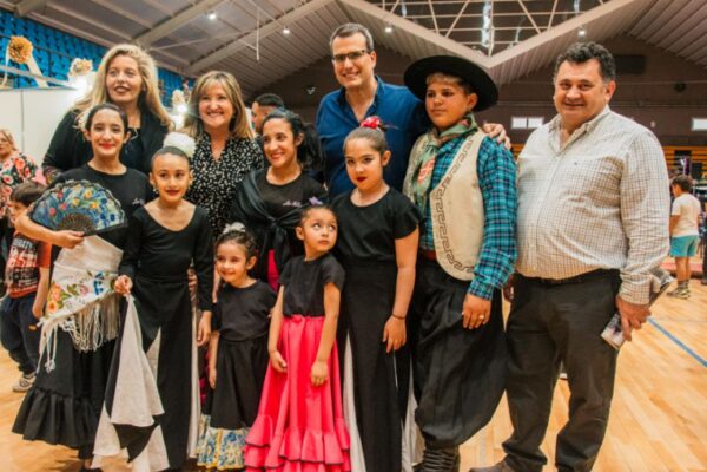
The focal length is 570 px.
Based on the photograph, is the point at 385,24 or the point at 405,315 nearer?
the point at 405,315

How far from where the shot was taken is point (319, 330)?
221cm

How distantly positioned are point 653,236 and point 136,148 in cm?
214

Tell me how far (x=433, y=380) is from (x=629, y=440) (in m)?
1.65

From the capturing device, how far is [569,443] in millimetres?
2238

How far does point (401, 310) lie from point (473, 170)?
590 mm

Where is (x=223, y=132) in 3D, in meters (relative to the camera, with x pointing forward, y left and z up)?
(2.66, 0.61, 0.48)

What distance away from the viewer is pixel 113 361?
7.27 feet

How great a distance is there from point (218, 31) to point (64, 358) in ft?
42.6

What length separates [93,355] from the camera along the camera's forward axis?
7.44 ft

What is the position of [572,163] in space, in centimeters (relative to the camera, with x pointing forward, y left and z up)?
(212, -81, 27)

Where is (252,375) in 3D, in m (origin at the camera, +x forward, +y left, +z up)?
(2.35, 0.42, -0.58)

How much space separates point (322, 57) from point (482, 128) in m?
17.2

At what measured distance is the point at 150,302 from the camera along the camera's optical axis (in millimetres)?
2307

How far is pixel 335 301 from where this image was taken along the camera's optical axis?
217cm

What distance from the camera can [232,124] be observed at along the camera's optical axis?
2.67 metres

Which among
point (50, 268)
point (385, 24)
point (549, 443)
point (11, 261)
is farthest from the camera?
point (385, 24)

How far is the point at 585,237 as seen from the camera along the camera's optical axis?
82.0 inches

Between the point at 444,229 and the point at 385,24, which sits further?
the point at 385,24

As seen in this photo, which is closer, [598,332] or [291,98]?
[598,332]

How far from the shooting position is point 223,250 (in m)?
2.34

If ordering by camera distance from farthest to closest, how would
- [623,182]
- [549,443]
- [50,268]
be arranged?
[549,443] > [50,268] > [623,182]

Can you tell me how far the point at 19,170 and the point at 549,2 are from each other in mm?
12907
